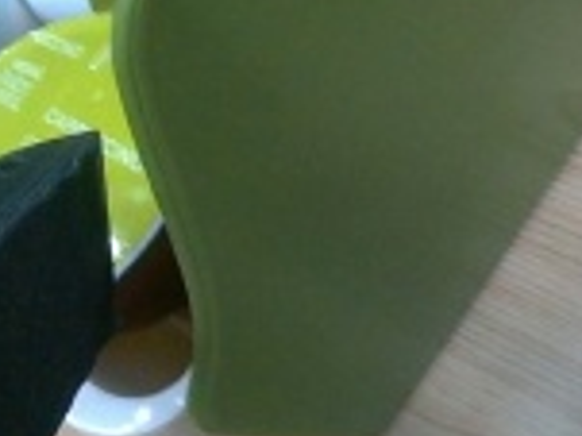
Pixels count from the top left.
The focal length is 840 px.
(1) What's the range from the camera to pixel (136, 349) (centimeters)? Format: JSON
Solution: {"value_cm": 12.7}
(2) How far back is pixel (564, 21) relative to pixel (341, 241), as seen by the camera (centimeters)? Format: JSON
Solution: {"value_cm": 4.1}
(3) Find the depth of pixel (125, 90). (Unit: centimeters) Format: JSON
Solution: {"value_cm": 8.0}
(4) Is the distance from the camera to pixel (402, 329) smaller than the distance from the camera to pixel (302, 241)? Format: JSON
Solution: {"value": false}
